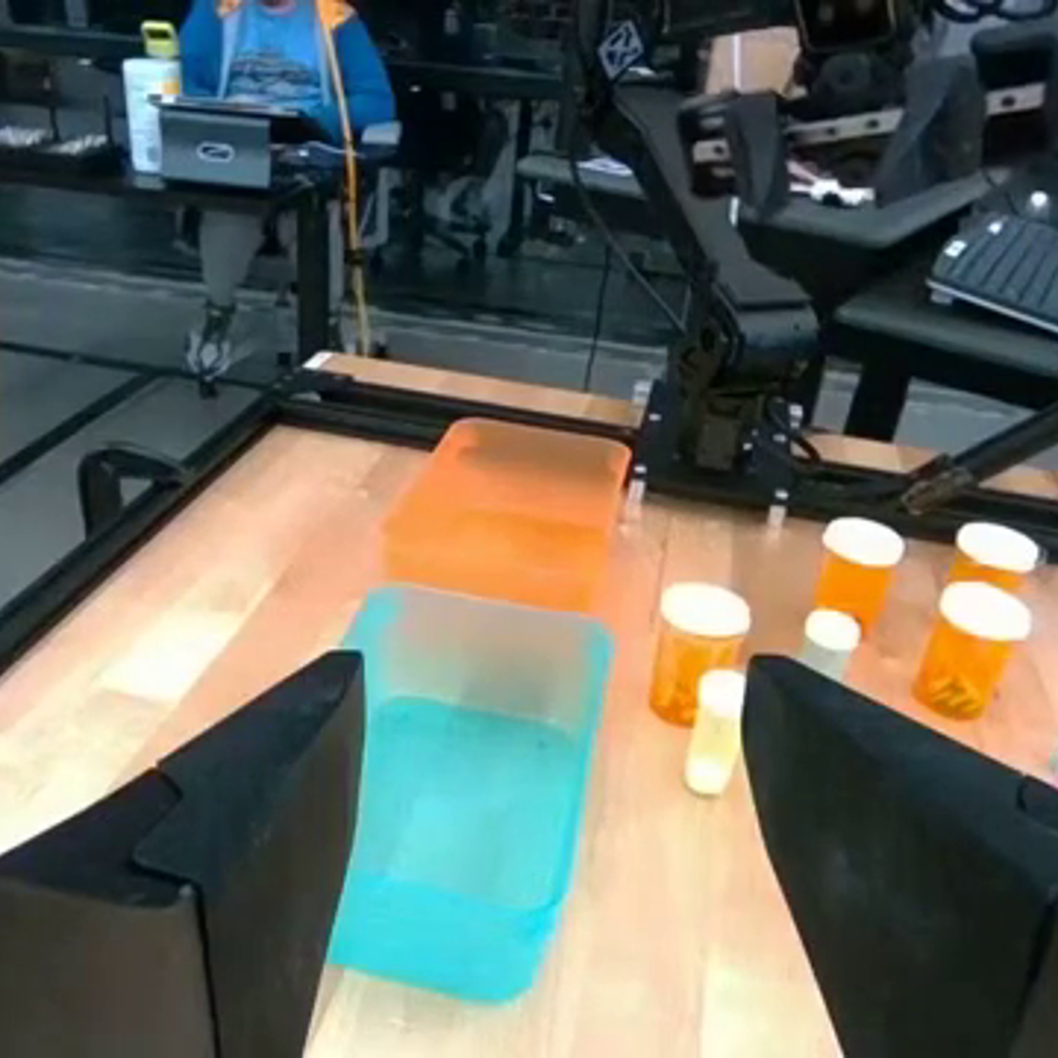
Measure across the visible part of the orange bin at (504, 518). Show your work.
Real size ≈ 12.9 cm
Opposite edges: (406, 494), (611, 530)
Apparent size = √((611 - 406)² + (530 - 494)²) = 208 px
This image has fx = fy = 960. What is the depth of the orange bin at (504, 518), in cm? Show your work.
Distance from the camera = focal length · real size / apparent size = 960 · 12.9 / 208 = 59.5 cm
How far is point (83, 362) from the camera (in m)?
3.033
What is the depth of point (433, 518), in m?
0.572
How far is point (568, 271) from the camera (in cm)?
352.2
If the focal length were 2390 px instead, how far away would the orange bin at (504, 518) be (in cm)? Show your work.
Distance from the camera = focal length · real size / apparent size = 2390 · 12.9 / 208 = 148.2 cm
